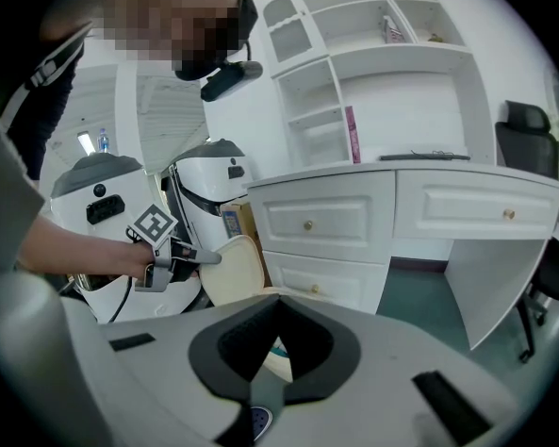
Query: How far is the surface at column 398, row 304 from me, looking through this camera?
[1] 233.4 centimeters
[2] 64.7 centimeters
[3] 122.9 centimeters
Result: [2]
Query: please estimate depth for the surface at column 272, row 259
[1] 49.5 centimeters
[2] 108.1 centimeters
Result: [1]
Query: How much further away from here is the surface at column 291, row 91 than the surface at column 398, row 222?
[1] 39.9 centimeters
[2] 69.2 centimeters
[3] 23.0 centimeters
Result: [1]
Query: Check which of the surface at column 331, row 114 and the surface at column 205, row 320 is farther from the camera.
[1] the surface at column 205, row 320
[2] the surface at column 331, row 114
Result: [2]
